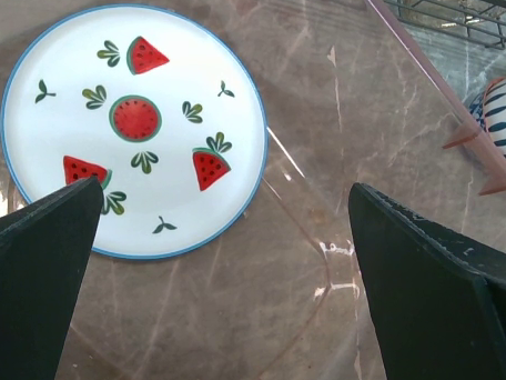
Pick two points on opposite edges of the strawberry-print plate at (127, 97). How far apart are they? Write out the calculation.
Actual span: about 20.9 cm
Edges: (27, 50), (245, 208)
Span in pixels = sqrt((245 - 27)^2 + (208 - 50)^2) = 269 px
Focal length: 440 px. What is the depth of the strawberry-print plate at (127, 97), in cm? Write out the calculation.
Depth = focal length * actual span / span in pixels = 440 * 20.9 / 269 = 34.2 cm
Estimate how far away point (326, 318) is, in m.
0.380
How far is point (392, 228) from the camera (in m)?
0.106
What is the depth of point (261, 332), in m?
0.354
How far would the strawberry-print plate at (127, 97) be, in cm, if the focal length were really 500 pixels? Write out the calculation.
Depth = focal length * actual span / span in pixels = 500 * 20.9 / 269 = 38.8 cm
